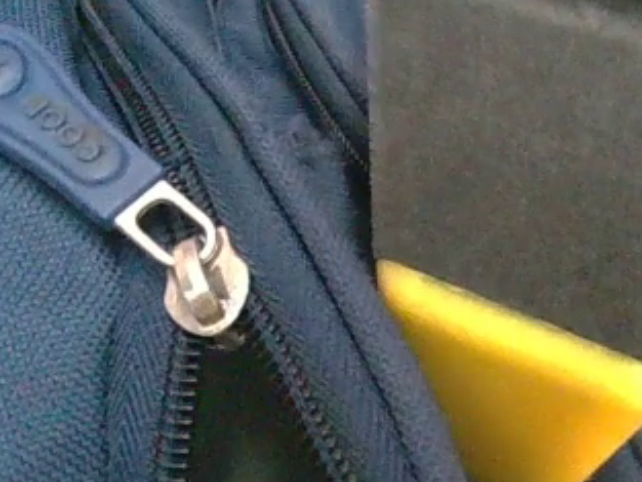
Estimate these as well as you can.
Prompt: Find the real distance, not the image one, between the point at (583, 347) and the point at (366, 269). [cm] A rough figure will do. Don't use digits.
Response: Three centimetres

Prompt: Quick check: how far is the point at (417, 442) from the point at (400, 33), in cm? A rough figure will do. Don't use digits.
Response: Four centimetres

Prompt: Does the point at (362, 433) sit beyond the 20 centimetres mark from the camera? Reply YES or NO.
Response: NO

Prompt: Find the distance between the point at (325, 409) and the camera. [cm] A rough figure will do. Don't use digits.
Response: Nine centimetres

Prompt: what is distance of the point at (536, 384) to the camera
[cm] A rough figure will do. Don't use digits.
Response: Eight centimetres

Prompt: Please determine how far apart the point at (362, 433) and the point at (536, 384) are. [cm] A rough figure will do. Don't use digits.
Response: Two centimetres

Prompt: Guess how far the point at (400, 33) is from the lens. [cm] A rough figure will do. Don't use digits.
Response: Nine centimetres

